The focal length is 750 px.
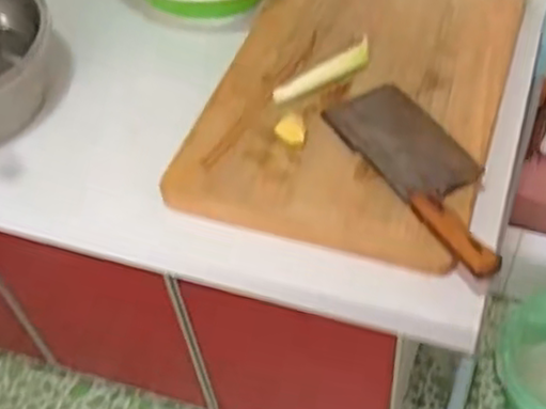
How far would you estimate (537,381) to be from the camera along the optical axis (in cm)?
123.5

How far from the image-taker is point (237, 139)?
0.862 m

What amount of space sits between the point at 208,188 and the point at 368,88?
0.233 m

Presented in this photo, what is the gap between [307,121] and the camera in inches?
33.73

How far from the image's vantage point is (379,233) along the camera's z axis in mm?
781

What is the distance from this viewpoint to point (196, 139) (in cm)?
86.4

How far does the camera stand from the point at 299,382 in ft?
4.585

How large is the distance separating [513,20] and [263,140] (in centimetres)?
38.2

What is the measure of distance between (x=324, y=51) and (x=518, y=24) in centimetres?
26.7

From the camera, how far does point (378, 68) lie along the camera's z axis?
91.0 cm

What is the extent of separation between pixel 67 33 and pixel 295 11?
0.419m

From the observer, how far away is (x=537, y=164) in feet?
3.876

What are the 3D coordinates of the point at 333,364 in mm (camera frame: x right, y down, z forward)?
(117, 296, 1386)

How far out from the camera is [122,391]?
1477 millimetres

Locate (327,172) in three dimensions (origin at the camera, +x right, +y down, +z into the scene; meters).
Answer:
(0.062, -0.036, 0.820)

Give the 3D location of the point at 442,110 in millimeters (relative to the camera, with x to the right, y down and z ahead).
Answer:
(203, -112, 866)
